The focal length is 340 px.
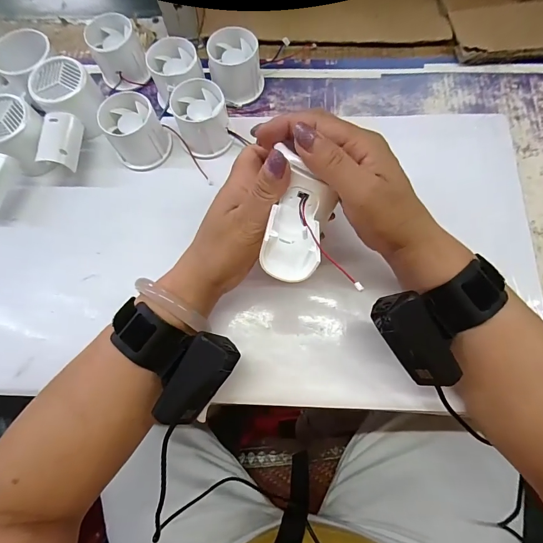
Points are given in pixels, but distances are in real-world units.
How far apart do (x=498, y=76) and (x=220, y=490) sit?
58.0 centimetres

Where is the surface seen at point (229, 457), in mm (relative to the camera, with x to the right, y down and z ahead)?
(-61, 267, 489)

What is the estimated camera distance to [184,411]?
244 mm

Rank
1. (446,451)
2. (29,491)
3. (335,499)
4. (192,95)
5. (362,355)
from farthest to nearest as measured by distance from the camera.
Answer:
1. (335,499)
2. (446,451)
3. (192,95)
4. (362,355)
5. (29,491)

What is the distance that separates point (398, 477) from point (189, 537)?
25.6 cm

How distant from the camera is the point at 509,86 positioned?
36.5 centimetres

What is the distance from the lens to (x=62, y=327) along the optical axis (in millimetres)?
310

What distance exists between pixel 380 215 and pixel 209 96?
0.223 meters

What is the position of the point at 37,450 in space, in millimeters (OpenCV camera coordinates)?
(-156, 119, 227)

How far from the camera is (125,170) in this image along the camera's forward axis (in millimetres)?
355

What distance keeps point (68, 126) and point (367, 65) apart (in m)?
0.327

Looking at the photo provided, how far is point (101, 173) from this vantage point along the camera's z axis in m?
0.358

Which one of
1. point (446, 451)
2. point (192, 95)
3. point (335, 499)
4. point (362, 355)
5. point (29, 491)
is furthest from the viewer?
point (335, 499)

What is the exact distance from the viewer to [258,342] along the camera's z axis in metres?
0.298

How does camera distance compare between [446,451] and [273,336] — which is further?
[446,451]

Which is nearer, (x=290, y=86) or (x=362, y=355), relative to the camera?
(x=362, y=355)

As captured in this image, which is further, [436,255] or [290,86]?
[290,86]

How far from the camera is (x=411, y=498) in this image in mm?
383

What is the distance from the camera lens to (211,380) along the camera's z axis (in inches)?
9.31

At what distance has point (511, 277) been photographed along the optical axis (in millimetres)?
307

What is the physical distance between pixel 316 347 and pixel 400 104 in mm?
276

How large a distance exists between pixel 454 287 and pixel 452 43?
31.4cm

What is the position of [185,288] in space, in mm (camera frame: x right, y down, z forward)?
(-63, 12, 249)
